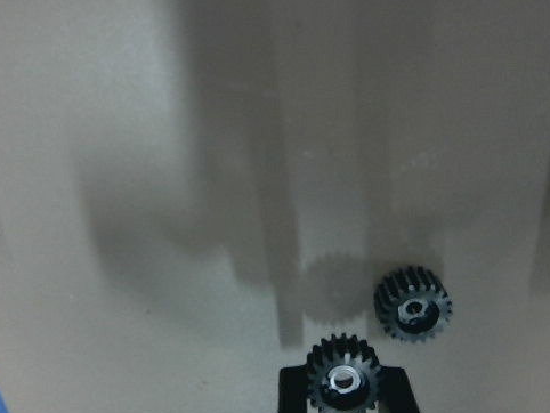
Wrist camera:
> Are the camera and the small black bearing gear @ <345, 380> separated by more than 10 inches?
no
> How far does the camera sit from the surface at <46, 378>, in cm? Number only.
17.0
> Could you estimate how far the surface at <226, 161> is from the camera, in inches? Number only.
5.6
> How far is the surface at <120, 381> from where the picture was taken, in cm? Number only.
17.2
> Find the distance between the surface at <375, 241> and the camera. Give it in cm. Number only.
15.5
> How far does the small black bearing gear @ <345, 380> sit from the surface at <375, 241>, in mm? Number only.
41
